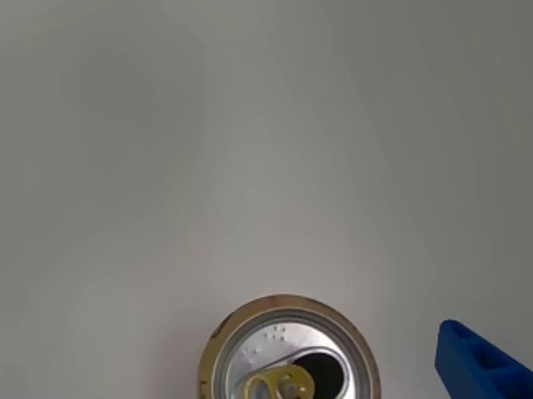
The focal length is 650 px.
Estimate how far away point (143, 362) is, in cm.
34.4
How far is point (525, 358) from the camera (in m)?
0.338
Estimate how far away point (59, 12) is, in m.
0.414
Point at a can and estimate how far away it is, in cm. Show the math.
Location: (286, 389)
Edges: (199, 390), (379, 390)
Size in the image = 379 − 199 = 180 px
Real size ≈ 6.2 cm
Depth = focal length × real size / size in the image = 650 × 6.2 / 180 = 22.4 cm
